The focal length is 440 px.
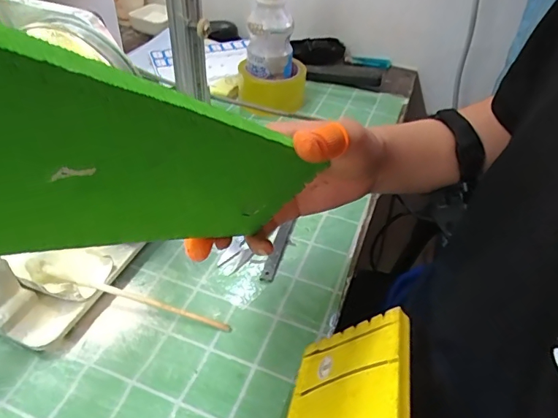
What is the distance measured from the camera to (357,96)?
675 mm

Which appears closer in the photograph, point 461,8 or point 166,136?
point 166,136

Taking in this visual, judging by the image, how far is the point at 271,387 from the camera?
1.094ft

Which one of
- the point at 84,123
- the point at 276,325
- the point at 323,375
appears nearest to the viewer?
the point at 84,123

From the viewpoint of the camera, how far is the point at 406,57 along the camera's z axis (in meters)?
0.755

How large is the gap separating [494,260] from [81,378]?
29.4 cm

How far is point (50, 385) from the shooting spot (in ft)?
1.064

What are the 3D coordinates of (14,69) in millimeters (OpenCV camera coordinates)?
(-63, -33, 106)

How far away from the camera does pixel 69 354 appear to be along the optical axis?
1.121ft

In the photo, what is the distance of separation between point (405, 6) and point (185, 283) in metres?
0.583

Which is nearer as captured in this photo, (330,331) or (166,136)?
(166,136)

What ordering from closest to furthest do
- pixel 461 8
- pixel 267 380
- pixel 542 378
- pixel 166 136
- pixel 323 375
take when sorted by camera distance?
pixel 166 136, pixel 542 378, pixel 323 375, pixel 267 380, pixel 461 8

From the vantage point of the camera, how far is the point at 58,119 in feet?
0.416

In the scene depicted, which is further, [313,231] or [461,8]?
[461,8]

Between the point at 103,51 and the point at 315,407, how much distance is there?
268mm

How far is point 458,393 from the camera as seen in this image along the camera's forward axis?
0.277 metres

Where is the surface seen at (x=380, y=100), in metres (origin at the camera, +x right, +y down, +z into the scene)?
(0.155, -0.165, 0.674)

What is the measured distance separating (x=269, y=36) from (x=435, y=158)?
30.1cm

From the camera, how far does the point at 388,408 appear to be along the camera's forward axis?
226 mm

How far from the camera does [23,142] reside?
12.5 centimetres

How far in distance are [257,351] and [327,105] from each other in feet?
1.353

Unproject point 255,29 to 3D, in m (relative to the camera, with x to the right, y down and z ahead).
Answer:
(-0.030, -0.230, 0.569)

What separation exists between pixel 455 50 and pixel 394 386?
2.010 ft
